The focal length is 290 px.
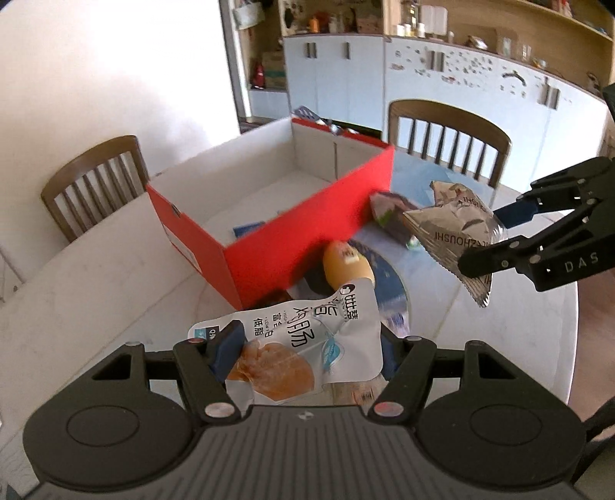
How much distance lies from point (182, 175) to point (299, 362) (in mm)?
348

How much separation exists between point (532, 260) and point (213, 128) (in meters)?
1.440

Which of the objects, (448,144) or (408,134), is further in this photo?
(408,134)

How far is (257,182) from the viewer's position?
0.489 metres

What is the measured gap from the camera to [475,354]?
78mm

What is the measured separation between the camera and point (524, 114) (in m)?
1.285

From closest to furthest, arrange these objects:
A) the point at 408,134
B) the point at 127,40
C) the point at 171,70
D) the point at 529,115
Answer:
the point at 127,40, the point at 171,70, the point at 529,115, the point at 408,134

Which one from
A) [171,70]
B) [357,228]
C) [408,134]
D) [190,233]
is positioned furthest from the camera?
[408,134]

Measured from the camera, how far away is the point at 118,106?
0.855 m

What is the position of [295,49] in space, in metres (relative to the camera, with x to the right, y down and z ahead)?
(-0.078, -1.852, 2.103)

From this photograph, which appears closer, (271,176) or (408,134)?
(271,176)

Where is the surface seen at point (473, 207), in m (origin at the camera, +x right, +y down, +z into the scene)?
(0.128, -0.037, 0.189)

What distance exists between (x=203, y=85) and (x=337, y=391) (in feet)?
4.452

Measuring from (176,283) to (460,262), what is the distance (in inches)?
13.04

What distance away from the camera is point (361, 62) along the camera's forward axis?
72.33 inches

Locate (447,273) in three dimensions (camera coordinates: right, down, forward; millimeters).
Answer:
(182, 22, 335)

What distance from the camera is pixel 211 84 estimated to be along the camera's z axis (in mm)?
1140

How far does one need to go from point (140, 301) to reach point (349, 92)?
7.676 ft

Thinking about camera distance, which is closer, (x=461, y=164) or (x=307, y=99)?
(x=461, y=164)

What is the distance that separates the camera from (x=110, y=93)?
0.798 metres

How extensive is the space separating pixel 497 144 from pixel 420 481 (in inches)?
37.82

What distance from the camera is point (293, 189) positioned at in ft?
1.616

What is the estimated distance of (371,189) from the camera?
1.209ft
